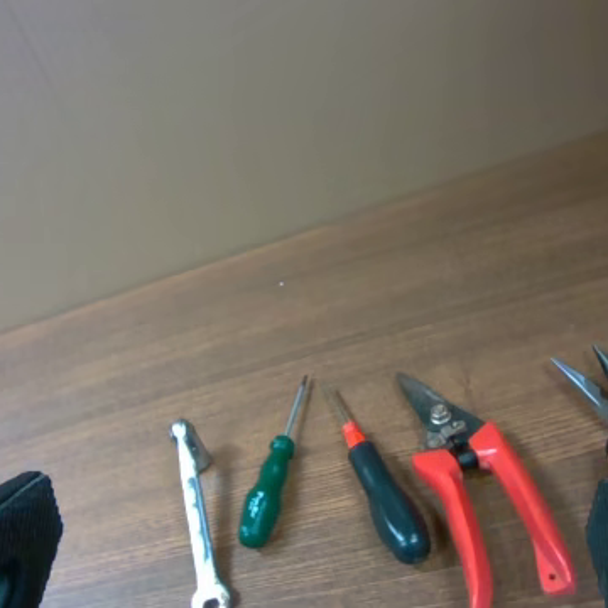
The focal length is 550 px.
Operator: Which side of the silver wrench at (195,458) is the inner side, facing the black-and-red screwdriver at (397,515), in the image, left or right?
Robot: right
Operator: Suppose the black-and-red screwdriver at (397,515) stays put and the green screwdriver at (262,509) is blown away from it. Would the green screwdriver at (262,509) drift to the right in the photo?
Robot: no
